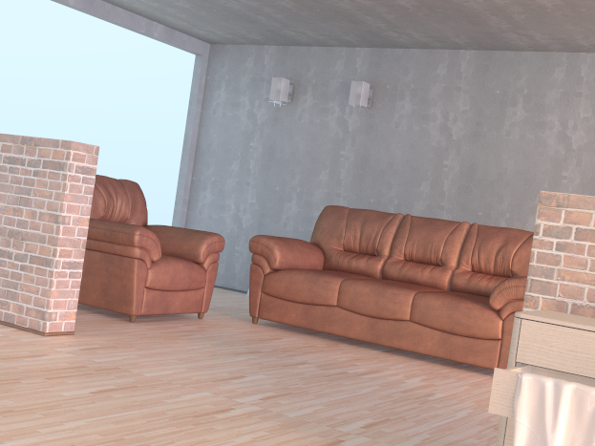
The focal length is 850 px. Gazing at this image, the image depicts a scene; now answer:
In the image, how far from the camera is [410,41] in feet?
24.1

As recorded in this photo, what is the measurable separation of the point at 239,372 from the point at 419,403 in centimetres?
92

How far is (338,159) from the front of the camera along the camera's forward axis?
795 cm

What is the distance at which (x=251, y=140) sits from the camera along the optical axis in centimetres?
850

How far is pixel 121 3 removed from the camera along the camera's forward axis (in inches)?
299

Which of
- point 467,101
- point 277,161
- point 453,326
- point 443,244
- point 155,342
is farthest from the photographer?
point 277,161

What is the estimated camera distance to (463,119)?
730cm

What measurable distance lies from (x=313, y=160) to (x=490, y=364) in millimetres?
3387

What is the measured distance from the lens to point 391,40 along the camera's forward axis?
24.3 ft

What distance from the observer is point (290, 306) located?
6.05 metres

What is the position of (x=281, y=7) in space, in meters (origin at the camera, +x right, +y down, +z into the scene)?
(-0.13, -1.73, 6.82)

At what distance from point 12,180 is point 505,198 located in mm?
4009

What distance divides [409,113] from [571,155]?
60.1 inches

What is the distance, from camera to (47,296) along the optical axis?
463cm

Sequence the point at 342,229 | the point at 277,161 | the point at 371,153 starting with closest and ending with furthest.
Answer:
the point at 342,229 < the point at 371,153 < the point at 277,161

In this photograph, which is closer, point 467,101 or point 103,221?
point 103,221

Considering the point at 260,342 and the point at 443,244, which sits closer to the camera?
the point at 260,342

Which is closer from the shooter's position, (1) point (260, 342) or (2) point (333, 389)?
(2) point (333, 389)

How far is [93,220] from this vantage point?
18.5 feet

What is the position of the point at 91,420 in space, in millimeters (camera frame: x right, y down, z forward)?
(-736, 707, 3065)

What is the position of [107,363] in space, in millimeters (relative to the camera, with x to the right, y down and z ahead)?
(-910, 674, 4113)

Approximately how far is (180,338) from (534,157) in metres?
3.46

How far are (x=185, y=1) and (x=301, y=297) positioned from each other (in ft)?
9.19
